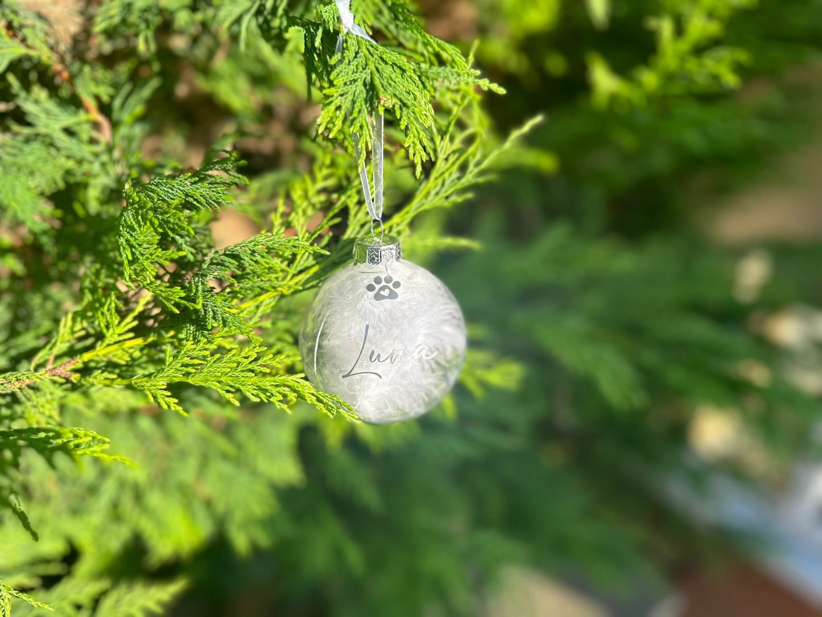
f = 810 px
Along the camera's viewing axis, the clear glass ornament seen at <384, 336> is 305 mm out.
Taking depth into account, the point at <194, 16> and the clear glass ornament seen at <384, 336> are 202 mm apart.
In camera coordinates, the point at <194, 16> has a depth of 396 mm.
From the point at <139, 231> to the point at <32, 407> it is 94 mm.
The camera sees the point at <32, 407> at a depth of 329 mm.
Judging by eye, the point at <139, 231> is 295 mm from the camera.
The point at <355, 96> lies at roughly 292 mm from the camera.
